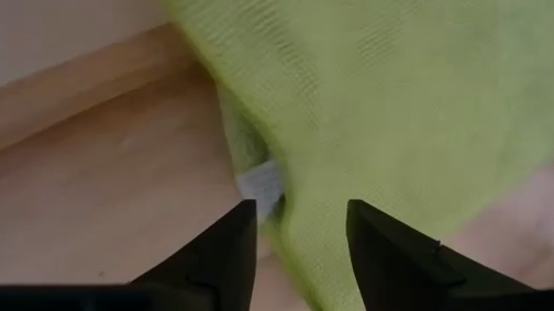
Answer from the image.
Question: If the lime green towel at 416,69 stays put, which way does the small white tag go to reach it, right or left? Format: JSON
Answer: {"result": "right"}

Question: Should the gripper move down or up in the image if it needs to back off from the lime green towel at 416,69? Format: JSON
Answer: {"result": "down"}

